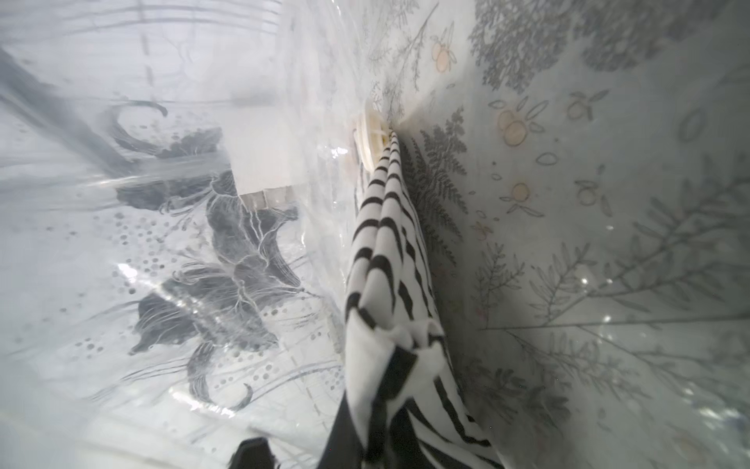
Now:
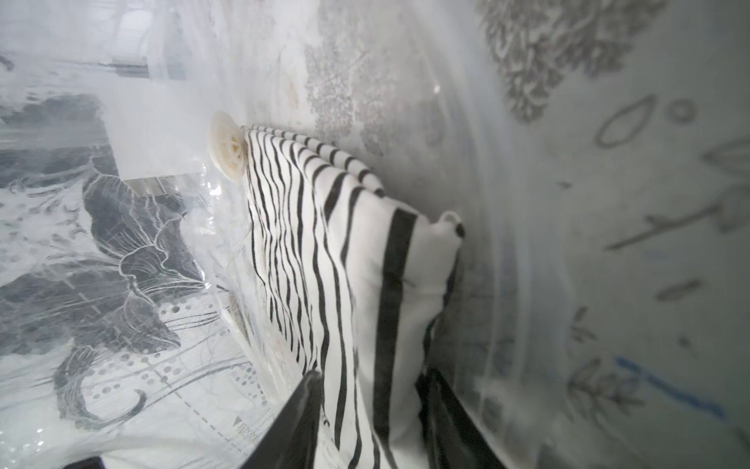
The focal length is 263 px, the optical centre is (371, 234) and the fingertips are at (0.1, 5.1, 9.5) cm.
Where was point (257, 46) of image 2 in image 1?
[390, 26]
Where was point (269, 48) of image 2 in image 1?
[409, 21]
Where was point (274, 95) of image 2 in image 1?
[411, 71]
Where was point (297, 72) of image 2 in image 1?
[456, 26]
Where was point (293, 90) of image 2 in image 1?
[446, 50]
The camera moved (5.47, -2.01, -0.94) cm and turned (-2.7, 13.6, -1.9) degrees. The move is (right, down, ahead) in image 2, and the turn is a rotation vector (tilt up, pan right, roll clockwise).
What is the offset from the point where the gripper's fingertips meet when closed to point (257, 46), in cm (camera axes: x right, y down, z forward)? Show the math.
In image 1: (390, 26)
Lens distortion: small
Corrected for the turn = (390, 26) rotated by (2.7, -13.6, 1.9) degrees = (334, 3)
Parallax in x = 334 - 257 = 77 px
Pixels from centre = 334 - 371 = -37 px
Depth = (focal length * move right - pixels from centre * move ahead) / parallax = (263 * 5.47 - (-37) * (-0.94)) / 77 = (1438.61 - 34.78) / 77 = 1403.83 / 77 = 18.2 cm
Right of the camera ~ -7.9 cm
Down from the camera ~ -12.1 cm
From the fingertips = (right, down, depth) - fingertips = (-7.9, -12.1, 18.2) - (0.1, 5.1, 9.5) = (-8.0, -17.2, 8.7) cm
If I closed now, would that point be between the fingertips? no
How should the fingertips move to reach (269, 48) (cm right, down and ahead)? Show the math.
In image 1: (409, 21)
Lens distortion: small
Corrected for the turn = (409, 21) rotated by (2.7, -13.6, 1.9) degrees = (354, 2)
Parallax in x = 354 - 269 = 85 px
Pixels from centre = 354 - 371 = -17 px
Depth = (focal length * move right - pixels from centre * move ahead) / parallax = (263 * 5.47 - (-17) * (-0.94)) / 85 = (1438.61 - 15.98) / 85 = 1422.63 / 85 = 16.7 cm
Right of the camera ~ -6.5 cm
Down from the camera ~ -11.0 cm
From the fingertips = (right, down, depth) - fingertips = (-6.5, -11.0, 16.7) - (0.1, 5.1, 9.5) = (-6.6, -16.1, 7.2) cm
If I closed now, would that point be between the fingertips? no
